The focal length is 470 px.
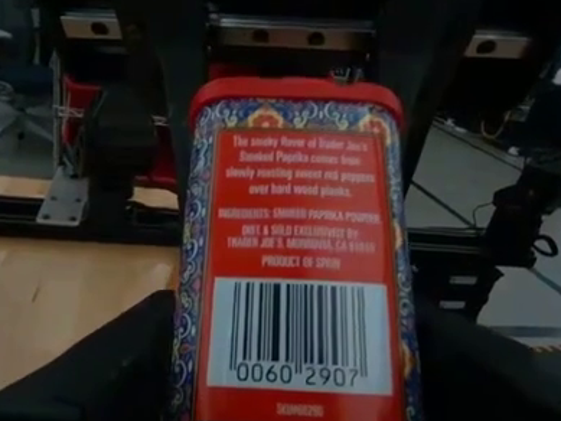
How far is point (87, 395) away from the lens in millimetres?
58

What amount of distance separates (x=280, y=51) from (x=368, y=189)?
0.099 meters

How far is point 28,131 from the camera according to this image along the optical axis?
117.34 inches

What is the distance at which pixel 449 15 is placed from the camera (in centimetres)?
14.8

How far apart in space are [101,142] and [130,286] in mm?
158

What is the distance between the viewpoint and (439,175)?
3805 mm

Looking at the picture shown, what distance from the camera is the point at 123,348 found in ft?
0.238

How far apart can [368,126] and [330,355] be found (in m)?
0.047

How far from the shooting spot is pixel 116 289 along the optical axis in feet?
1.567

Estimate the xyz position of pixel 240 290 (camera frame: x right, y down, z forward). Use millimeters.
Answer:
(-7, 14, 83)

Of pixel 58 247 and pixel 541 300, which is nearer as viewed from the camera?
pixel 58 247

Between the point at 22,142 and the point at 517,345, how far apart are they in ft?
10.693

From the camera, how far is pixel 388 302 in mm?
85

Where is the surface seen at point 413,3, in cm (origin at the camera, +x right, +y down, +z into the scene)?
(4.0, -6.3, 14.8)

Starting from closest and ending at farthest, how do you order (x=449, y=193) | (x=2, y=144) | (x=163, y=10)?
(x=163, y=10) → (x=2, y=144) → (x=449, y=193)

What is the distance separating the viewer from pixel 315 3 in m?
0.168

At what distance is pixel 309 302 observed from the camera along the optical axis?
0.083 m

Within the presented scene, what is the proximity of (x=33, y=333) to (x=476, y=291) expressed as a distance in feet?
2.047

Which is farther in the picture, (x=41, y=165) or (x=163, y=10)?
(x=41, y=165)

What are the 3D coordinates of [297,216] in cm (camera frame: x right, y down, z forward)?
(0.3, 0.1, 8.9)

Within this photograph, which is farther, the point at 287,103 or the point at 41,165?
the point at 41,165

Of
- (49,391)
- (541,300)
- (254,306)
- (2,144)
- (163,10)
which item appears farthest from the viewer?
(2,144)

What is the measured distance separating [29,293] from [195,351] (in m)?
0.433
